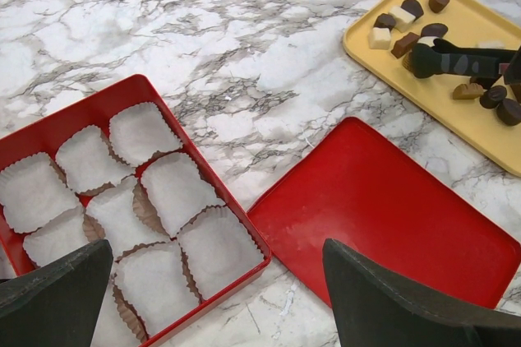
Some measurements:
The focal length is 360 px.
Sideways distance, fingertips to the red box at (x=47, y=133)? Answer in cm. left 19.0 cm
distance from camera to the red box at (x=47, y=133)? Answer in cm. approx. 37.9 cm
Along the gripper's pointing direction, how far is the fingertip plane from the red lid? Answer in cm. approx. 18.4 cm
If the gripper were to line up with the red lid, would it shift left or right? right
